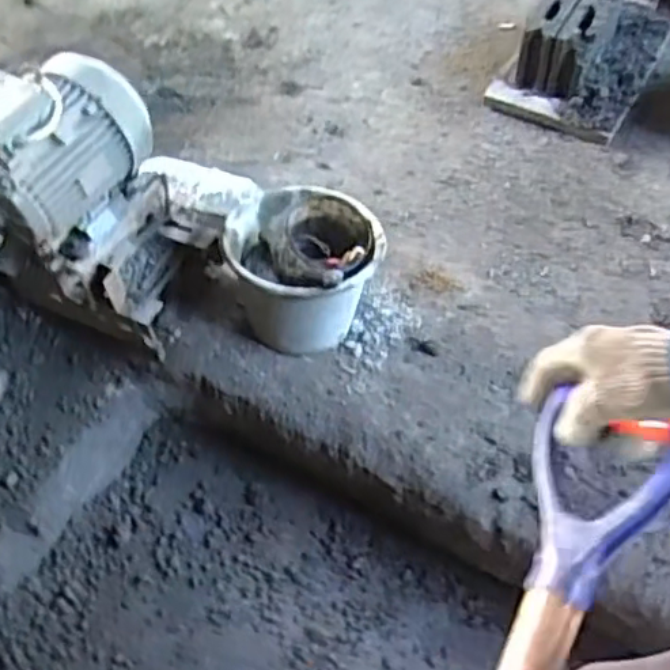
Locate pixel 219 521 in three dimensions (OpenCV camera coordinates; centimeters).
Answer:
(-20.1, 31.7, 134.4)

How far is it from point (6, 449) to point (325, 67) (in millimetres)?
1083

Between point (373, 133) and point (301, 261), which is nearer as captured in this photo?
point (301, 261)

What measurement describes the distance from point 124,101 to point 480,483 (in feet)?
2.622

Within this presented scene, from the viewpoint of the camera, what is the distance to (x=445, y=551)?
4.277ft

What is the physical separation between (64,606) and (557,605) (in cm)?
94.8

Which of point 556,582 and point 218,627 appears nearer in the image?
point 556,582

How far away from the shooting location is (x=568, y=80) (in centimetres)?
160.3

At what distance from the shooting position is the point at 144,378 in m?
1.340

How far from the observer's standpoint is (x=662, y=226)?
148.0 cm

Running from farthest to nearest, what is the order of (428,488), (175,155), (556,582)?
1. (175,155)
2. (428,488)
3. (556,582)

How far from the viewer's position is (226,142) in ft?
5.267

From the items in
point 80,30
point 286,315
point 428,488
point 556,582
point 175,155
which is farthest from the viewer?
point 80,30

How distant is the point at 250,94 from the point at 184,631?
3.819ft

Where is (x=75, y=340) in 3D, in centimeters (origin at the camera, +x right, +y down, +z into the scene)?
(-47.3, 0.8, 137.5)

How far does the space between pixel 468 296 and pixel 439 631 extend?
0.553 metres

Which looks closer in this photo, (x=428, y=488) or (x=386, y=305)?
(x=428, y=488)

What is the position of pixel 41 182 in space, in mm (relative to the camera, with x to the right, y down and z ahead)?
(-431, -223, 1085)

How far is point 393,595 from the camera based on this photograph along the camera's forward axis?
1.277 m

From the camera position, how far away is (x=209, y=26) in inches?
71.59

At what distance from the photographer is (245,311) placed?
1327mm

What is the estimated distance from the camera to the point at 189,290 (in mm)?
1322

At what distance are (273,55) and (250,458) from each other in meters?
0.996
